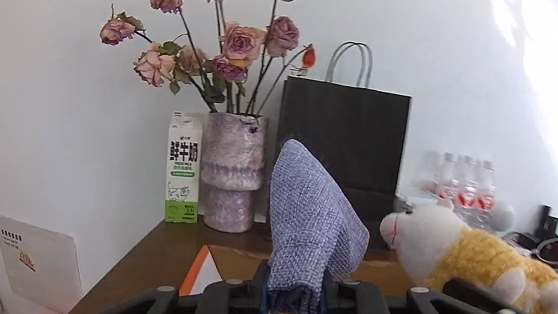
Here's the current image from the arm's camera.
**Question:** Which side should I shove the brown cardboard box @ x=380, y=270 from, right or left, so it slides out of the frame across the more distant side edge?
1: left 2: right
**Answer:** 2

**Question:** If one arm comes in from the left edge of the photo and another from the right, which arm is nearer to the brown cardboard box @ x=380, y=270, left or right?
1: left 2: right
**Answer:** 2

